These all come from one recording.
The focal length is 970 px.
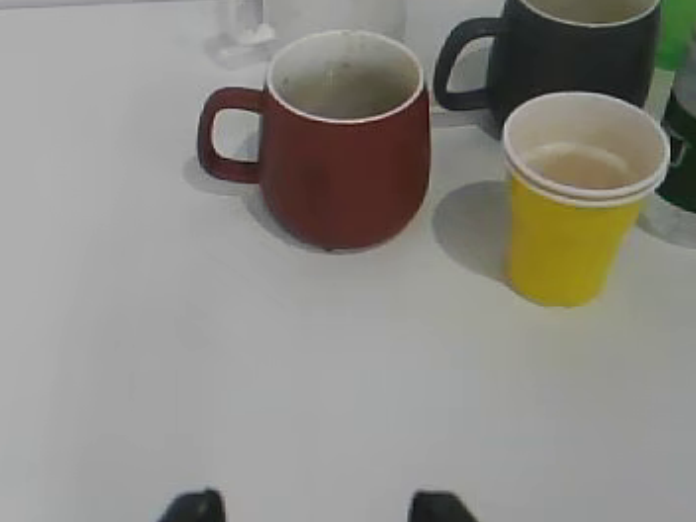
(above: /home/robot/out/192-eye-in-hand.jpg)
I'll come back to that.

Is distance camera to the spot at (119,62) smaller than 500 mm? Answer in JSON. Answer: {"result": false}
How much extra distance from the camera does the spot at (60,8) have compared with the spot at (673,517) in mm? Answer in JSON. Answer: {"result_mm": 280}
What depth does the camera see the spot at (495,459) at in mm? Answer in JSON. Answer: {"result_mm": 413}
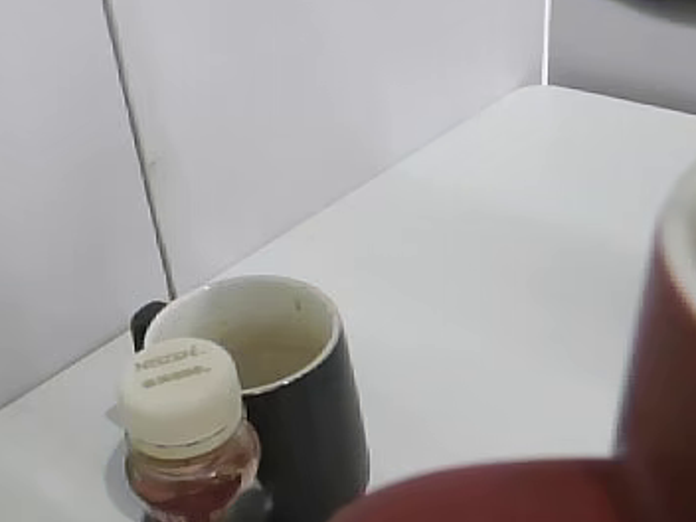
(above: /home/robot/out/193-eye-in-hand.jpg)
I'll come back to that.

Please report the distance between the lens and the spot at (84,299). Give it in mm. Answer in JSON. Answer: {"result_mm": 525}
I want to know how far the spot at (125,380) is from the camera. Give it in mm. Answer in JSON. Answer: {"result_mm": 254}
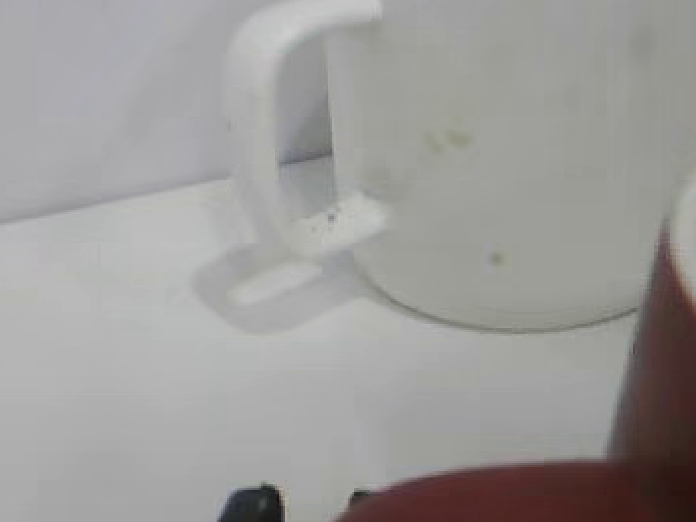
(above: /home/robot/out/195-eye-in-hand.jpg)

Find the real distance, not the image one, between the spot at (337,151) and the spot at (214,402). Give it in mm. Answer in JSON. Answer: {"result_mm": 64}
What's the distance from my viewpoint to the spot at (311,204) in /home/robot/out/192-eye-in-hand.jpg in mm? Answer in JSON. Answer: {"result_mm": 470}
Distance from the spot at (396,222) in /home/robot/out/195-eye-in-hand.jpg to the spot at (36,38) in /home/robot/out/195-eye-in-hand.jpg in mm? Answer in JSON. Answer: {"result_mm": 124}
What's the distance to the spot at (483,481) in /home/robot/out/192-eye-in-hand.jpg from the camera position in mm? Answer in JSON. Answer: {"result_mm": 405}
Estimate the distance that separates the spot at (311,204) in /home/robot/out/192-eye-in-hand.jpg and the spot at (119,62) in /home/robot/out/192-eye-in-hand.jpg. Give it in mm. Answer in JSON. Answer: {"result_mm": 228}
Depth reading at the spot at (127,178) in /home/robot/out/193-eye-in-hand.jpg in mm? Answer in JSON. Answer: {"result_mm": 525}
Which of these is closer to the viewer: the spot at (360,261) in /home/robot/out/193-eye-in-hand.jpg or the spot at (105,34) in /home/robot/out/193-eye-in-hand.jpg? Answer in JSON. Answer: {"result": "spot at (105,34) in /home/robot/out/193-eye-in-hand.jpg"}
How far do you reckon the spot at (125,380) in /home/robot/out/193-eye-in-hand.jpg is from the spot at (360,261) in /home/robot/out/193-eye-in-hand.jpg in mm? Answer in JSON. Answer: {"result_mm": 356}
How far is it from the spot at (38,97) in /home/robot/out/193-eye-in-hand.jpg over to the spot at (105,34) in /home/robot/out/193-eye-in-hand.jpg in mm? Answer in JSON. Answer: {"result_mm": 49}
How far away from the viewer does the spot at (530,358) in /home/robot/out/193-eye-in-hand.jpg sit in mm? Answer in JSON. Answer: {"result_mm": 506}
